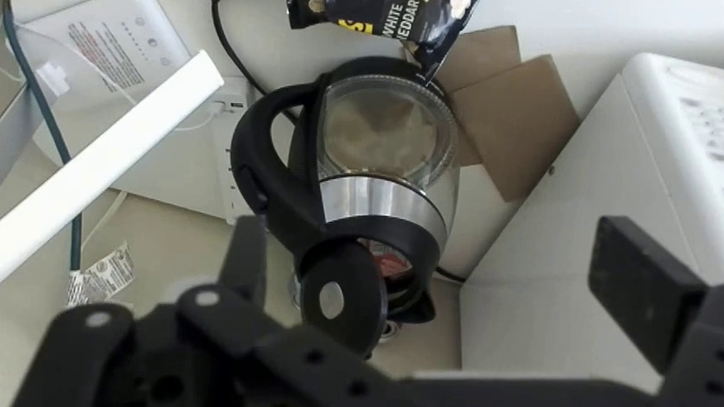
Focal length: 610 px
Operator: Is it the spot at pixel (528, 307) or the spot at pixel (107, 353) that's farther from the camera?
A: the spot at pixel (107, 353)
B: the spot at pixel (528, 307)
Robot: B
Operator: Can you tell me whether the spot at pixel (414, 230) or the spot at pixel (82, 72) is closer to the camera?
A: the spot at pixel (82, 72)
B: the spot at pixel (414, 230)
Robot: B
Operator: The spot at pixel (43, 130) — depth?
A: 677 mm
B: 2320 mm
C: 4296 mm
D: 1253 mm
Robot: A
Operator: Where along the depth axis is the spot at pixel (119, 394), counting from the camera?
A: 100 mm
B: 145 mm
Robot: A
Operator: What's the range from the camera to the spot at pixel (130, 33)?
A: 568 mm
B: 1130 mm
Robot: A
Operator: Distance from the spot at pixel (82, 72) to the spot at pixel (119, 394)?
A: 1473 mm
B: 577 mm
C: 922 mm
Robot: B
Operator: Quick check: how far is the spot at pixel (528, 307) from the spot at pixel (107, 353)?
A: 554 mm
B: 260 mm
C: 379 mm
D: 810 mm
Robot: A
